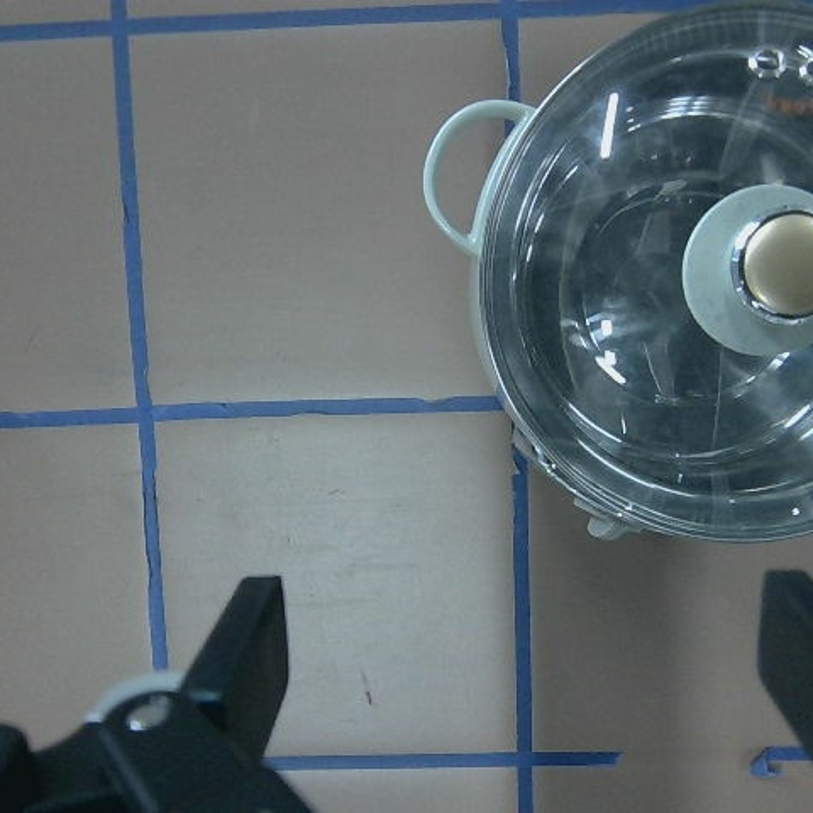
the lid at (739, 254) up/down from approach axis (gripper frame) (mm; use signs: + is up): 64
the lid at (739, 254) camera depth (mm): 301
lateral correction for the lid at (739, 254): right
